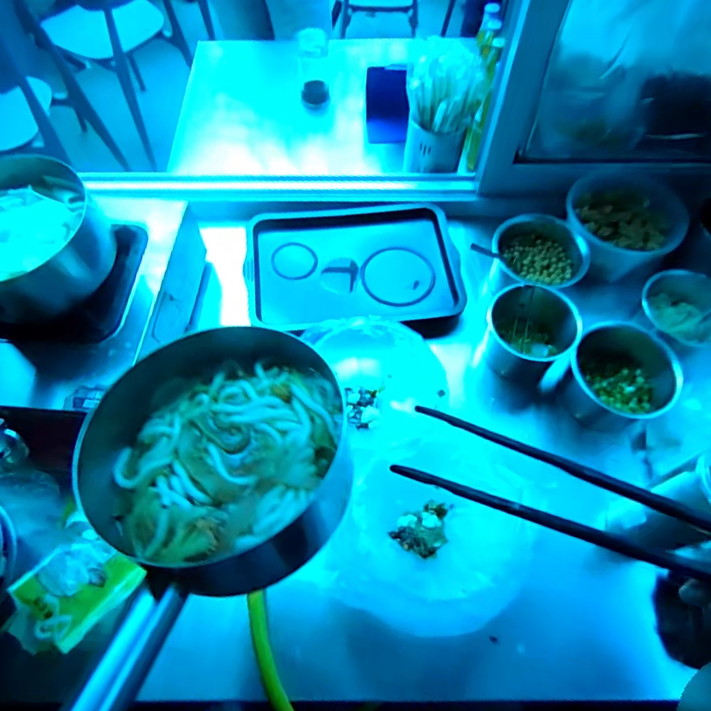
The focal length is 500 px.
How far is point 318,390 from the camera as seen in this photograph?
386mm

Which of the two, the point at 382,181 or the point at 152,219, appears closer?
the point at 152,219

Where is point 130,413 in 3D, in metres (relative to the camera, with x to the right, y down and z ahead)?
(-0.176, 0.045, 0.391)

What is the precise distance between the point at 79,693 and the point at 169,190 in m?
0.606

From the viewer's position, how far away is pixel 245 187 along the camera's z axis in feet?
2.517

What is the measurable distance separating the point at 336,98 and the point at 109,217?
25.54 inches

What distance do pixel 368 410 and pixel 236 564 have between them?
1.023 ft

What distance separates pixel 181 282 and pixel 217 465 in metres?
0.404

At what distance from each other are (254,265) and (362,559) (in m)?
0.452

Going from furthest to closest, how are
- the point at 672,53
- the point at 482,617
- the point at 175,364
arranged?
the point at 672,53 → the point at 482,617 → the point at 175,364

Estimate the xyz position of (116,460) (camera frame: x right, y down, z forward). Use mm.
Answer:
(-184, 81, 385)

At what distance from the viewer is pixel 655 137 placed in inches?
31.22

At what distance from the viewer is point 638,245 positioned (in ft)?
2.455

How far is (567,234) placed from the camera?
754mm

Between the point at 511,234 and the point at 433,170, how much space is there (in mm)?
198

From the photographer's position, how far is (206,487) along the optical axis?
0.353 meters

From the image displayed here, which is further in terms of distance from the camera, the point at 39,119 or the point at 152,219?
the point at 39,119

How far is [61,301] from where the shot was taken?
582 mm

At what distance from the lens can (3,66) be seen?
4.336ft

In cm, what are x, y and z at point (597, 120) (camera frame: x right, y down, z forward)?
(44.2, -43.0, 91.2)

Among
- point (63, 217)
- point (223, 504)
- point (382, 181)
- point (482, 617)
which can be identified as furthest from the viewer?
point (382, 181)

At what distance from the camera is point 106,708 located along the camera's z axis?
259 millimetres
